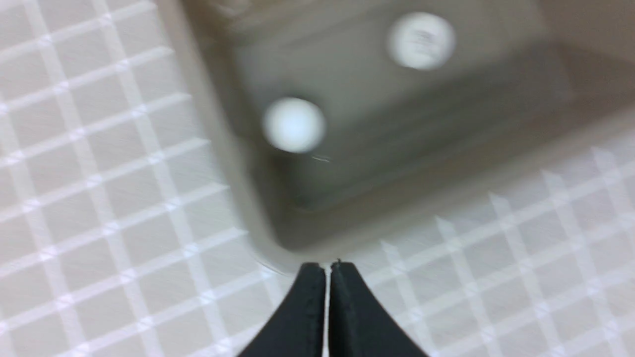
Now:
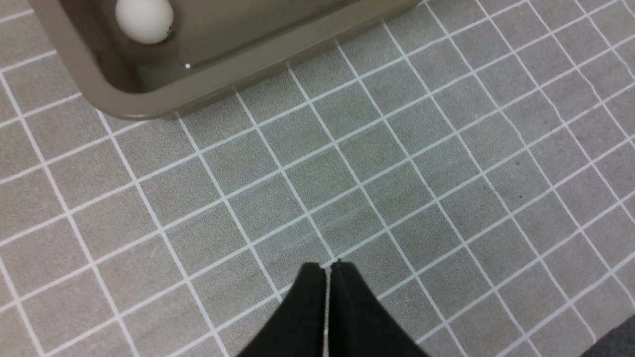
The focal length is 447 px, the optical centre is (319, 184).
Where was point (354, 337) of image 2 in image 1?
on the gripper
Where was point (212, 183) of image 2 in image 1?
hidden
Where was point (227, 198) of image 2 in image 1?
hidden
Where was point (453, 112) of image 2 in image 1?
[574, 218]
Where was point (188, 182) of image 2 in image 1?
hidden
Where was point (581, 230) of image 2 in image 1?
out of view
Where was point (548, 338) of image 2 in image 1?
out of view
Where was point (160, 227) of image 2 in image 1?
hidden
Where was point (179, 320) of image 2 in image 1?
out of view
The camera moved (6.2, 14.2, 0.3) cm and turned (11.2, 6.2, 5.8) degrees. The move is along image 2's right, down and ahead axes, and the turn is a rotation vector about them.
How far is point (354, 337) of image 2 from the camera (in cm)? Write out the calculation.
Same point in image 1: it moves with the camera, so can't triangulate
Estimated depth ≈ 7.9 cm
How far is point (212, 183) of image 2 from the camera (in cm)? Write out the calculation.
Same point in image 1: hidden, so can't triangulate
Estimated depth ≈ 32.3 cm
